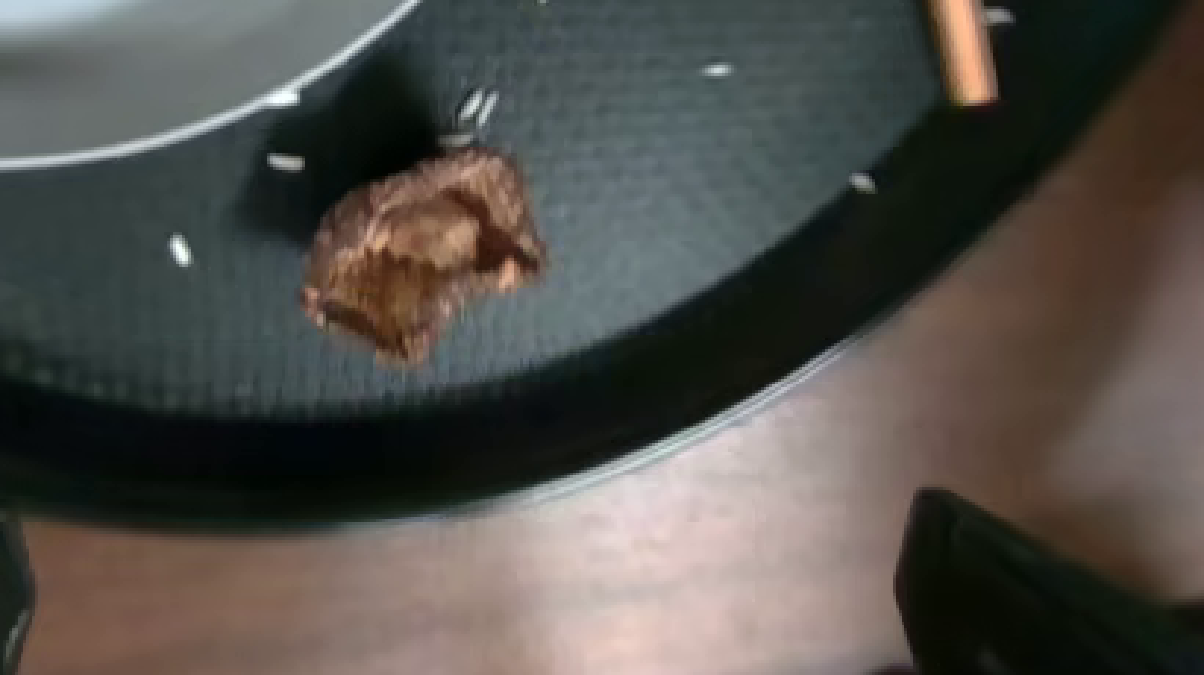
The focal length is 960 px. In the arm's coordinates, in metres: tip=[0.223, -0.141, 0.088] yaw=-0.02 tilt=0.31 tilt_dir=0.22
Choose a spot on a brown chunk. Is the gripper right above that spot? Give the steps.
Brown chunk: at (427, 245)
Where the gripper would land: (326, 223)
Error right in the image: about 0.017 m
Error up in the image: about -0.004 m
Image right, in the arm's axes = (cos(yaw), sin(yaw)) = (cos(-0.02), sin(-0.02)) = (1.000, -0.020)
Image up, in the arm's axes = (-sin(yaw), cos(yaw)) = (0.020, 1.000)
Move = error right * image right + error up * image up = 0.017 * (1.000, -0.020) + (-0.004) * (0.020, 1.000) = (0.017, -0.004) m
New position = tip + move = (0.223, -0.141) + (0.017, -0.004) = (0.240, -0.145) m
Distance to move = sqrt(0.017^2 + (-0.004)^2) = 0.017 m
Lined up (within 0.02 m)? 0.017 < 0.02, so yes
